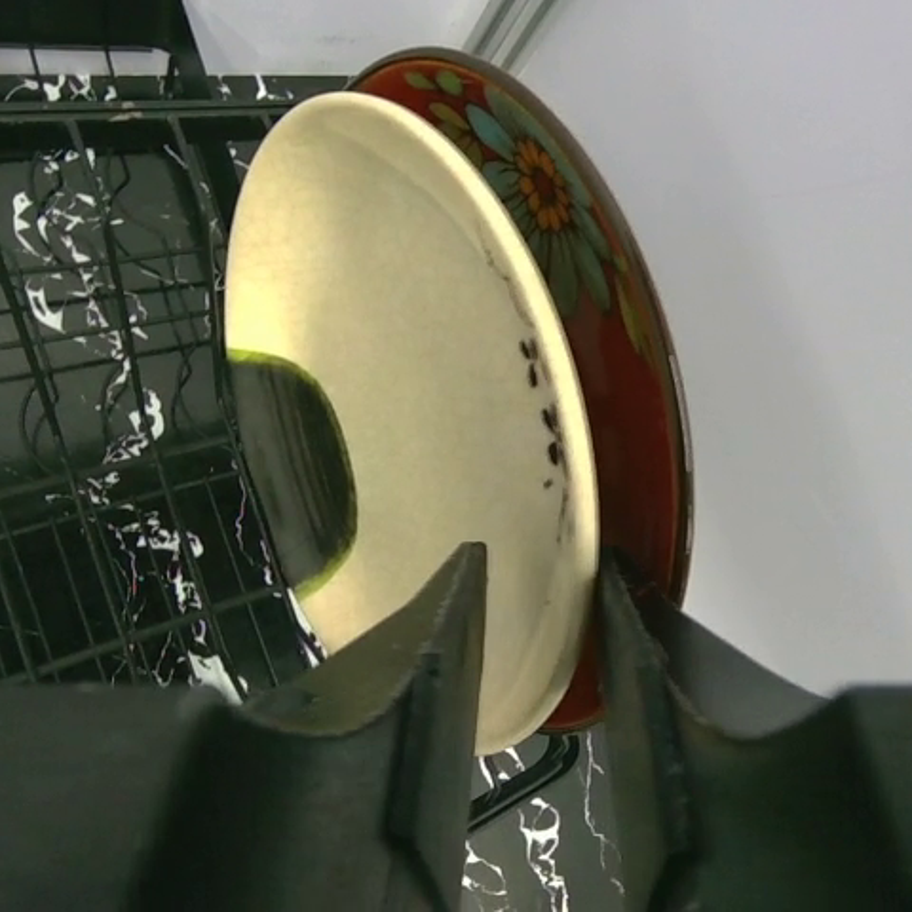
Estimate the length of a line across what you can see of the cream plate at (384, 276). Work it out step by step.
Physical span ≈ 14.0 cm
Edges: (329, 96), (506, 745)
Span in the image = √((506 - 329)² + (745 - 96)²) = 673 px
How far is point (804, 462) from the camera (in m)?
0.412
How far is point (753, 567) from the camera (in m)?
0.462
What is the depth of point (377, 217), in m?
0.174
